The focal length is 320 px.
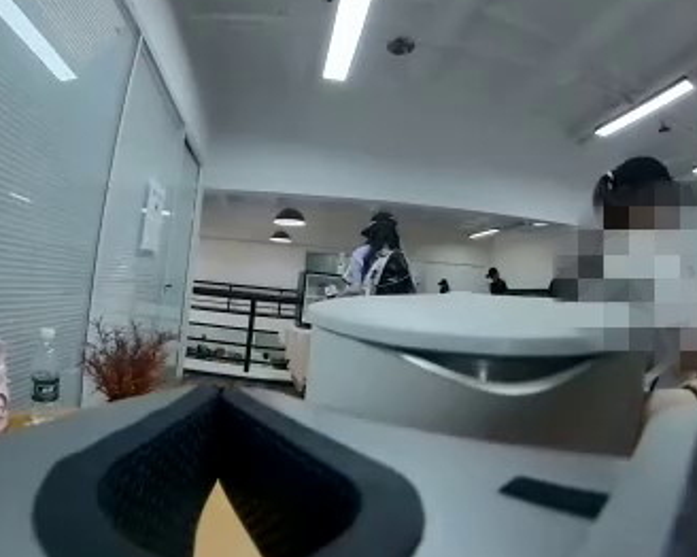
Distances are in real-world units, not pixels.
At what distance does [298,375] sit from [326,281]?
85.1 centimetres

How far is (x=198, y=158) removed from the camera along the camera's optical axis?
2.838 m

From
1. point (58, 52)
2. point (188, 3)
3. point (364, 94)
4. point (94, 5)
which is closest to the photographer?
point (58, 52)

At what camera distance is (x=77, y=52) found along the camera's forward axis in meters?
0.680

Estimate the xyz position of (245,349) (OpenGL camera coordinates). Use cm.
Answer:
(-111.2, -83.0, -349.2)

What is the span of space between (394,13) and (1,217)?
11.342 ft

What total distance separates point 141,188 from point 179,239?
1.059 meters

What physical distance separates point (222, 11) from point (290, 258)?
11.747 feet

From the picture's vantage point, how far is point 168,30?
151.7cm

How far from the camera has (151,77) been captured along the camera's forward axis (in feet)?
4.581

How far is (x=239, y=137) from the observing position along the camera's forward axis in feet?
10.893

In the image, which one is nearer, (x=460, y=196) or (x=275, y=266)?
(x=460, y=196)

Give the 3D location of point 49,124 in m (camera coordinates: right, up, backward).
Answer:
(-0.905, 0.491, -0.635)

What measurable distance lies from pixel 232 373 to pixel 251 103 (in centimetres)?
319.1

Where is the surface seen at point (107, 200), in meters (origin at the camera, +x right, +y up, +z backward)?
(-1.042, 0.336, -1.108)

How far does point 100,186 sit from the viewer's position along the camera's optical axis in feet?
3.387

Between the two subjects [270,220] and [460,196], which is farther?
[270,220]

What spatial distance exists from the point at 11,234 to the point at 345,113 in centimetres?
376.9

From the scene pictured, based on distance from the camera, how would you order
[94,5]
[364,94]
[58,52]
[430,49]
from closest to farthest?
1. [58,52]
2. [94,5]
3. [430,49]
4. [364,94]

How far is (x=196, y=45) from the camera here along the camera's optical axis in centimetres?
220.4

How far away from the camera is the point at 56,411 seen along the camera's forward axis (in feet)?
1.660

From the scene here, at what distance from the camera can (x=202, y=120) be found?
2750mm
